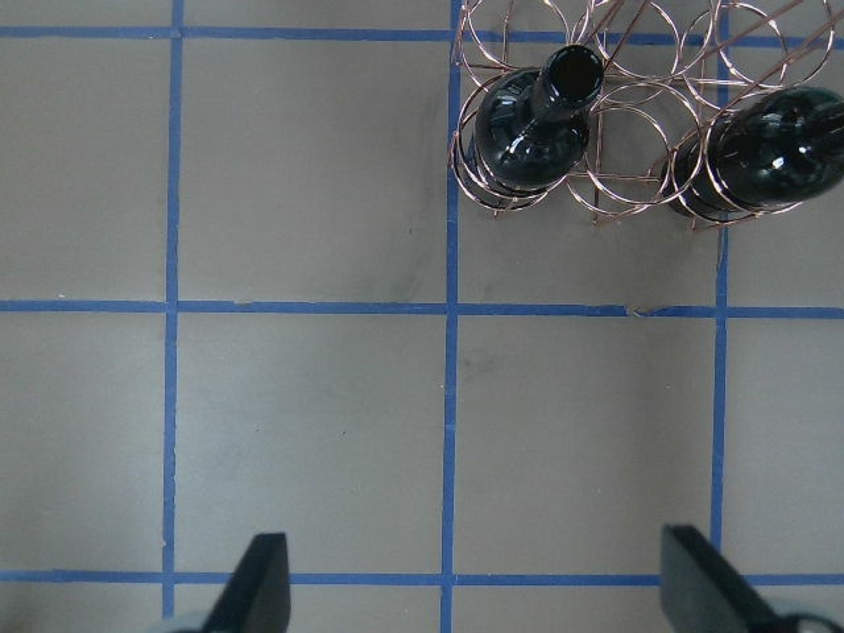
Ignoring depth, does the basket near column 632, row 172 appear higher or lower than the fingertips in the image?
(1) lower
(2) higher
2
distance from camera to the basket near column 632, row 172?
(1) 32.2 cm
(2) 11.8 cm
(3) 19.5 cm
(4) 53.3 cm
4
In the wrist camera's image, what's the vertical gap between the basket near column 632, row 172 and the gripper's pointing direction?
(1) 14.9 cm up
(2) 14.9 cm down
1
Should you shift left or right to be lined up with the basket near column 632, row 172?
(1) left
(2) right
2
